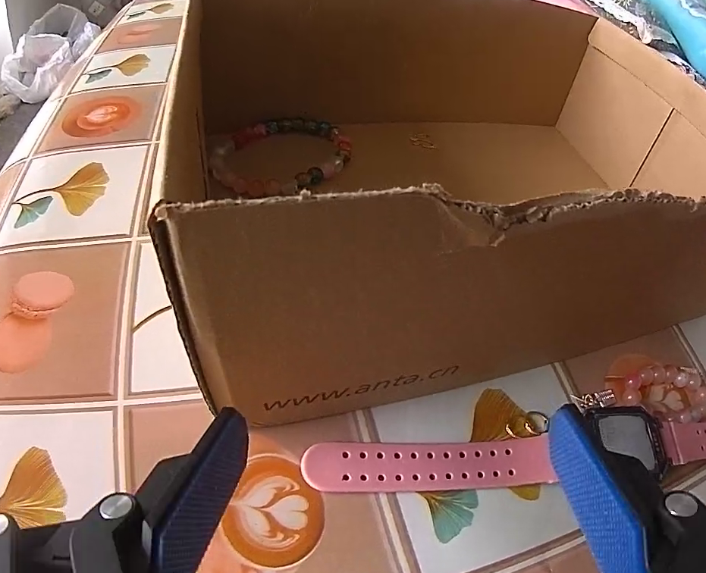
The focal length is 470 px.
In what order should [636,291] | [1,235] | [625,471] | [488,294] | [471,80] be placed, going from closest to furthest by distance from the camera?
[625,471] < [488,294] < [636,291] < [1,235] < [471,80]

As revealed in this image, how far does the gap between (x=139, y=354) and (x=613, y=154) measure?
0.348m

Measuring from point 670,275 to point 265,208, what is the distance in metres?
0.176

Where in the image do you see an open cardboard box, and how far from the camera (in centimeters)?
(441, 305), 13.7 centimeters

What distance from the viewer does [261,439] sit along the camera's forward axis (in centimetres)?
17.5

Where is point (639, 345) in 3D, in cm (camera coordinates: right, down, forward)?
(16.0, 3.3, 22.4)

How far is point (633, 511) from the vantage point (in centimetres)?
6.6

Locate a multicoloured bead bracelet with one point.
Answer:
(283, 157)

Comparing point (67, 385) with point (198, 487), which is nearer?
point (198, 487)

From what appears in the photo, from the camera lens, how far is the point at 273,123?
303mm

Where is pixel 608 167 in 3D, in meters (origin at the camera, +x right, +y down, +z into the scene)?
(0.200, -0.097, 0.321)

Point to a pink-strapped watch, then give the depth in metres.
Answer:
[435, 469], 0.172 metres

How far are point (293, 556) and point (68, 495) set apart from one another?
0.303 ft

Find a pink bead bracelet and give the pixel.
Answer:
(661,391)

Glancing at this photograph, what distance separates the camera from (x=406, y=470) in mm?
171

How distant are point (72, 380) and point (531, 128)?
37.5 cm

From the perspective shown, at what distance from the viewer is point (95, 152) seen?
0.281 metres

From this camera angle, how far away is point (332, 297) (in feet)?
0.398

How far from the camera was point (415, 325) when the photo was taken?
0.143 meters

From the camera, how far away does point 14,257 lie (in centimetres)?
21.5

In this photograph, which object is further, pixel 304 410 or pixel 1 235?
pixel 1 235
